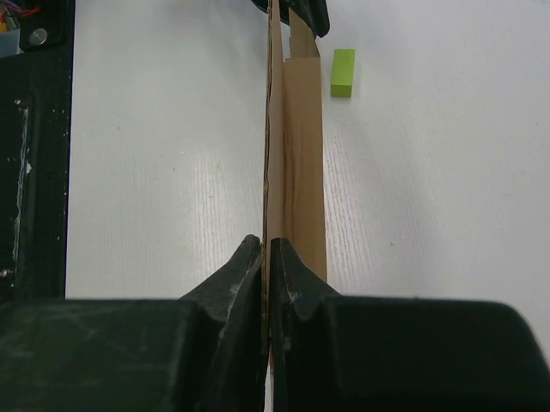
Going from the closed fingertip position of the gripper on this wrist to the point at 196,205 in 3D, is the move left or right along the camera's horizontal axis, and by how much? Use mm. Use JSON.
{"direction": "left", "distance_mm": 88}

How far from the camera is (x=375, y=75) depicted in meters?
0.41

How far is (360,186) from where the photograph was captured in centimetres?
37.8

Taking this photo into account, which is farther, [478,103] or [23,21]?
[23,21]

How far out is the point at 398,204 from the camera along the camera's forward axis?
36.7 cm

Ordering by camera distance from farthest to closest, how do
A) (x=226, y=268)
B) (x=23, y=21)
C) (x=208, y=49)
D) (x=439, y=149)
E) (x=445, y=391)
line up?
(x=23, y=21)
(x=208, y=49)
(x=439, y=149)
(x=226, y=268)
(x=445, y=391)

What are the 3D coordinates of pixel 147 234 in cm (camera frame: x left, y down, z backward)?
(14.9, 3.7, -40.0)

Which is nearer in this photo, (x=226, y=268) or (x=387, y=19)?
(x=226, y=268)

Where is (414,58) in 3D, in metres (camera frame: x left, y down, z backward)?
(-0.173, -0.177, -0.409)

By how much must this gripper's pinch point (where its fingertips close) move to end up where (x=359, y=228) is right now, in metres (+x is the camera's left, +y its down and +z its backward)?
(-0.097, 0.009, -0.217)

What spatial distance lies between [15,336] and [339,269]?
1.132 ft

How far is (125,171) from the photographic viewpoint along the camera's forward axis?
1.402 feet

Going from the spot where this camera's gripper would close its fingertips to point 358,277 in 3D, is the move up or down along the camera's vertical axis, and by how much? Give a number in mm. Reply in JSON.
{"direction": "down", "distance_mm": 59}

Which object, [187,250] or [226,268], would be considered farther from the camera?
[187,250]

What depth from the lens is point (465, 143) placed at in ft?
1.23

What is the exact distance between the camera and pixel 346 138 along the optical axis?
39.5cm

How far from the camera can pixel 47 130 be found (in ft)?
1.51

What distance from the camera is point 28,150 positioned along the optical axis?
45.6 cm

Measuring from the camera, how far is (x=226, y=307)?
0.238ft

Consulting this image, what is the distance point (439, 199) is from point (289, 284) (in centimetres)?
32.5

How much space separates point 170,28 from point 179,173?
223 mm

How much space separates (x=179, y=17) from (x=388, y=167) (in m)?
0.36

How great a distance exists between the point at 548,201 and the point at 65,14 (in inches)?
26.82

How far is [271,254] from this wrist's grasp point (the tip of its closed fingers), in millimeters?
28

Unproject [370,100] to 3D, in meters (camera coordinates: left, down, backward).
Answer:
(-0.117, -0.123, -0.403)

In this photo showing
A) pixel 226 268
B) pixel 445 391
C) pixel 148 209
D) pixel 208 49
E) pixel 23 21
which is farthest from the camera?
pixel 23 21

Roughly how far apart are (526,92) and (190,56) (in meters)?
0.41
